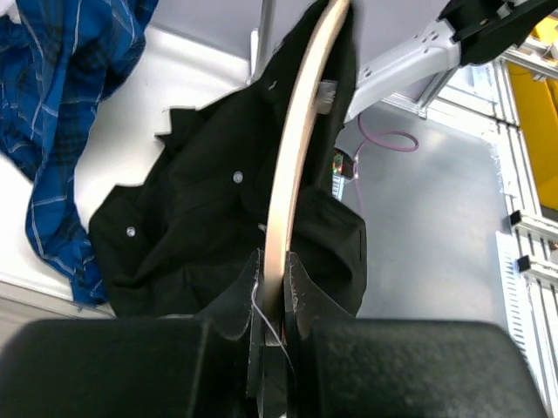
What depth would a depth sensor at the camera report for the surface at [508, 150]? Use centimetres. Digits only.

86

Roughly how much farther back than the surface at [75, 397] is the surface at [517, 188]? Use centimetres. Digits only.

76

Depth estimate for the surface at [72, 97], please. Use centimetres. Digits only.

39

